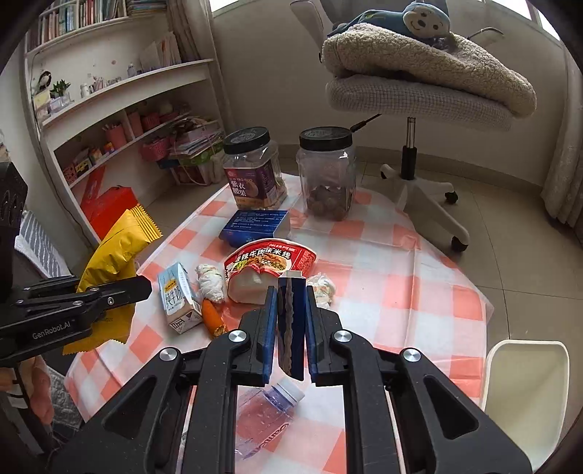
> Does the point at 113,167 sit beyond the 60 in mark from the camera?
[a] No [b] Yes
[a] No
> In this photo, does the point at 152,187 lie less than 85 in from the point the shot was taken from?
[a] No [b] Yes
[b] Yes
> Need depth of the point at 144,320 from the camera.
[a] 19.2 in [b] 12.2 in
[b] 12.2 in
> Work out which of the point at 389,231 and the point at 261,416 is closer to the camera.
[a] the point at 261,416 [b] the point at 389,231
[a] the point at 261,416
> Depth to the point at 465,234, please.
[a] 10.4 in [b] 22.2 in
[b] 22.2 in
